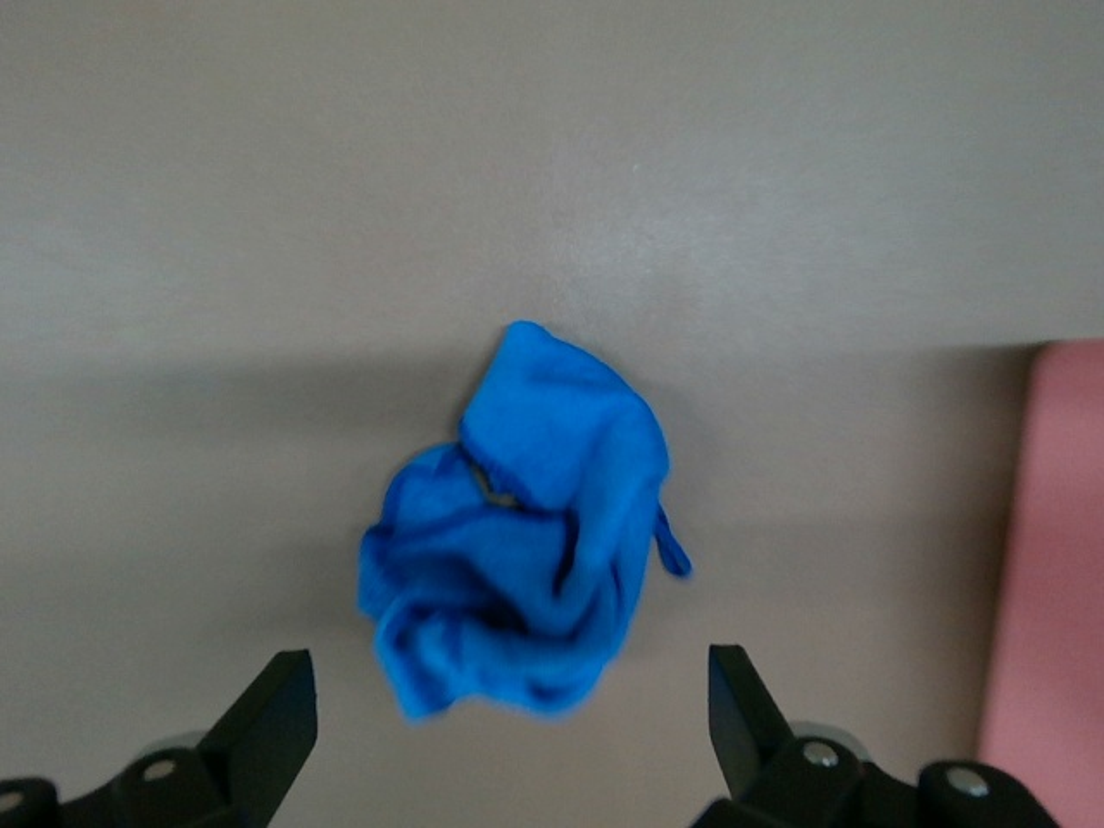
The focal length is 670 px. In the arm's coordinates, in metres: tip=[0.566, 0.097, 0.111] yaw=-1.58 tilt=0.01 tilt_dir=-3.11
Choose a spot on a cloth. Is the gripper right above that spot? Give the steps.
Cloth: at (504, 556)
Spot straight below the gripper: (523, 556)
Gap right in the picture ≈ -0.007 m
Gap up in the picture ≈ -0.001 m
Picture right, in the arm's axes = (cos(yaw), sin(yaw)) = (cos(-1.58), sin(-1.58)) = (-0.009, -1.000)
Picture up, in the arm's axes = (-sin(yaw), cos(yaw)) = (1.000, -0.009)
Move = gap right × picture right + gap up × picture up = -0.007 × (-0.009, -1.000) + (-0.001) × (1.000, -0.009) = (-0.001, 0.007) m
New position = tip + move = (0.566, 0.097) + (-0.001, 0.007) = (0.565, 0.104) m
Distance to move = √((-0.001)² + 0.007²) = 0.007 m
Lined up (within 0.02 m)? 0.007 < 0.02, so yes
